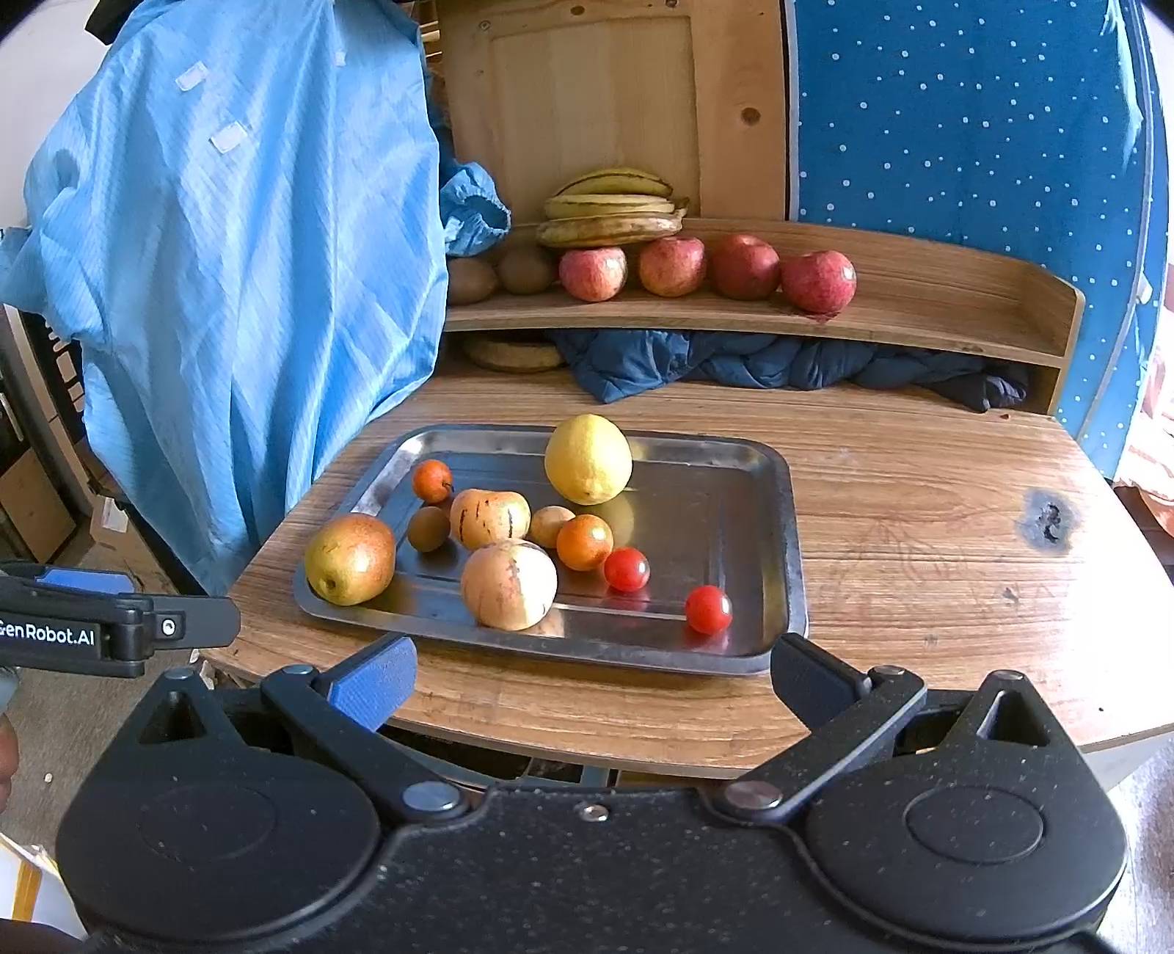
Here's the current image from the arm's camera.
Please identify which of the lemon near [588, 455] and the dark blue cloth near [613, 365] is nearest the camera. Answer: That's the lemon.
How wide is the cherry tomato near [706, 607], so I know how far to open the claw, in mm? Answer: Best guess: 24mm.
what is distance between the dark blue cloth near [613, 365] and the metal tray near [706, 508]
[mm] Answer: approx 185mm
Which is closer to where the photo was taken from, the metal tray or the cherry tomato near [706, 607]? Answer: The nearer one is the cherry tomato.
